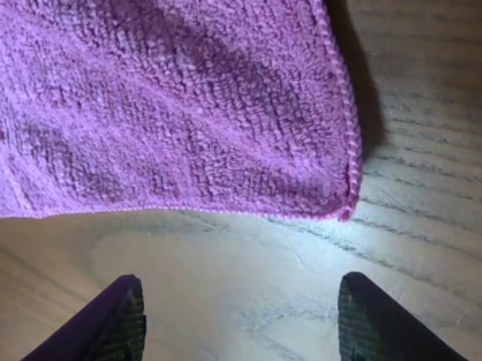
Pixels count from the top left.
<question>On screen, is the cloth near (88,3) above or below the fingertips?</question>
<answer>In the picture, the cloth near (88,3) is above the fingertips.</answer>
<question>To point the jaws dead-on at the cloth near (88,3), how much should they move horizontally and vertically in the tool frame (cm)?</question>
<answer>The gripper should go 4.8 cm to the left and 5.5 cm up.</answer>
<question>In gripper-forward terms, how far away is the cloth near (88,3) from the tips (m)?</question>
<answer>Looks like 0.075 m.</answer>
